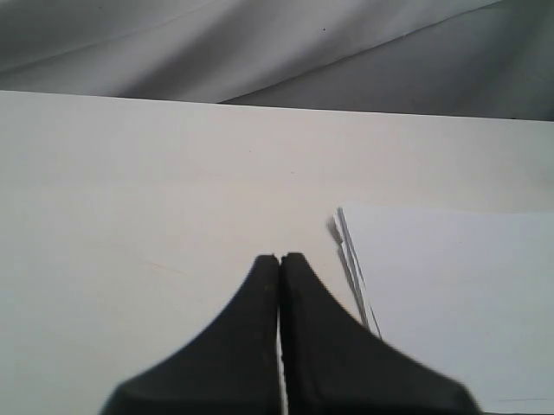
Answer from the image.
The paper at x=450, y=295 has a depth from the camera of 36.9 cm.
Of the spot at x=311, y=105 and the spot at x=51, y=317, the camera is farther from the spot at x=311, y=105.
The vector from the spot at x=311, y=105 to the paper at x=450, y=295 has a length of 68.4 cm.
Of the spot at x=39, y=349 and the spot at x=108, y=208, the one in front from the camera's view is the spot at x=39, y=349.
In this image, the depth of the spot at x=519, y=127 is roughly 72.2 cm.
